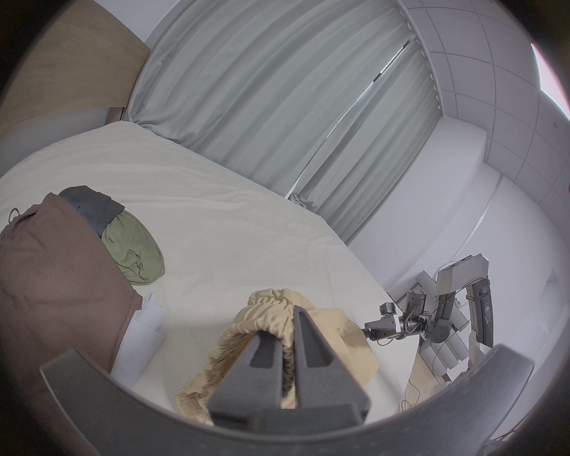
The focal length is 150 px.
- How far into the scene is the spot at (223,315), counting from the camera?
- approx. 24.6 cm
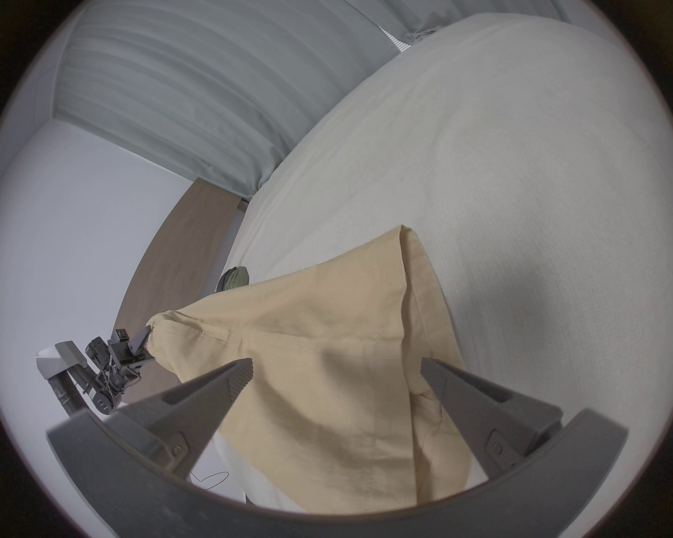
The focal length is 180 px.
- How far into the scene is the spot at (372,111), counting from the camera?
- approx. 35.4 cm
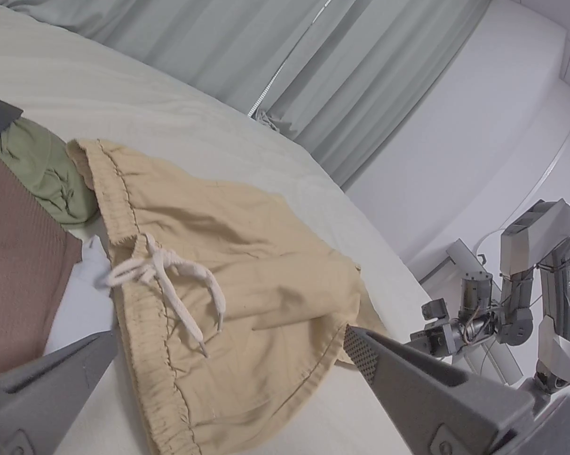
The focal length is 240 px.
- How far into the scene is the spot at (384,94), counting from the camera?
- approx. 168.0 cm
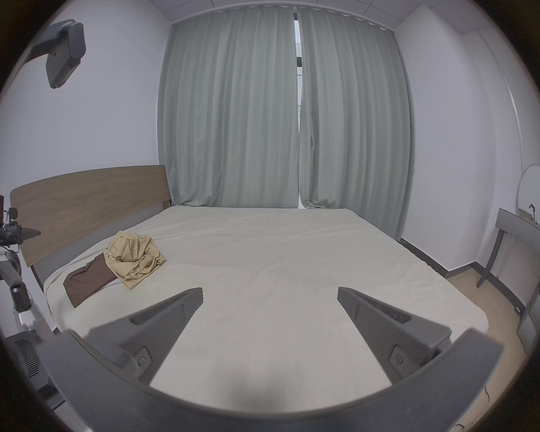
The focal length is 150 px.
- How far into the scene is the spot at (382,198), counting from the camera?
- approx. 132.8 cm
